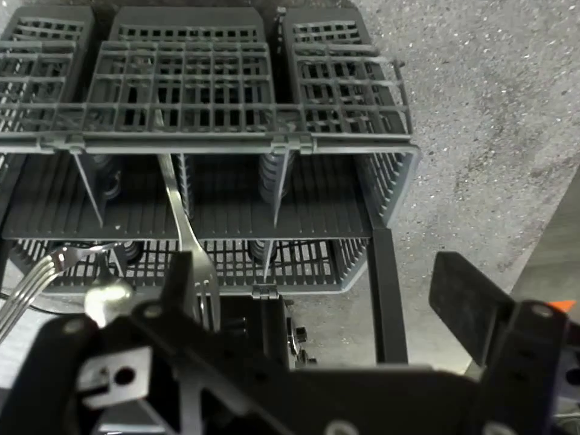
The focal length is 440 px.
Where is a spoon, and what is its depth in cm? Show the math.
Location: (110, 295)
Edge pixels: (84, 304), (121, 278)
Apparent size = √((121 - 84)² + (304 - 278)²) = 45 px
Real size ≈ 3.3 cm
Distance from the camera = focal length · real size / apparent size = 440 · 3.3 / 45 = 32.3 cm
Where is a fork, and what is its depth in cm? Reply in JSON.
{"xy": [64, 257], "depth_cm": 25.8}
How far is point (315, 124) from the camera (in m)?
0.205
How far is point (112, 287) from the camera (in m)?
0.307
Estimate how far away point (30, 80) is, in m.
0.217
